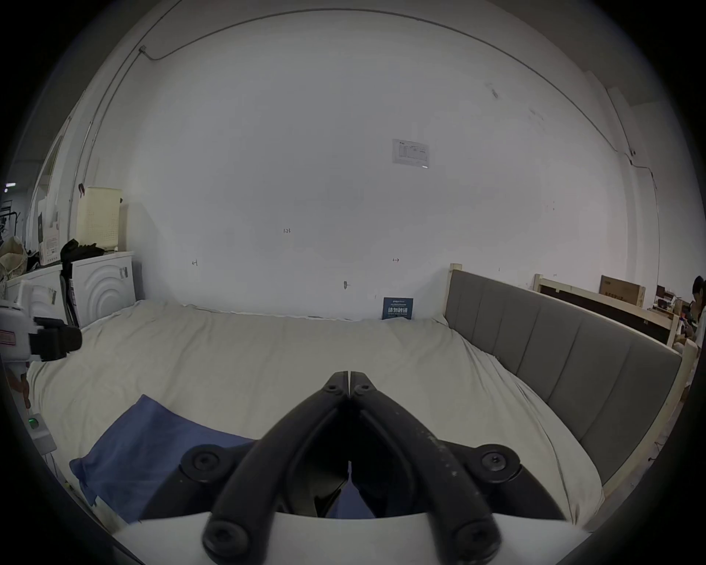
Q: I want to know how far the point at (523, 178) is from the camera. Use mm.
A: ~1068 mm
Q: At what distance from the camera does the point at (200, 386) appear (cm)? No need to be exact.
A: ~44 cm
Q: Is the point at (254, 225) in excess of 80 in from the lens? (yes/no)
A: No
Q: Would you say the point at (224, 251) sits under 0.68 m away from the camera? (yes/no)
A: No
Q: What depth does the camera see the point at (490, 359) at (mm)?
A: ~602 mm
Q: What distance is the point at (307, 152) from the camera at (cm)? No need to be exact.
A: ~101 cm
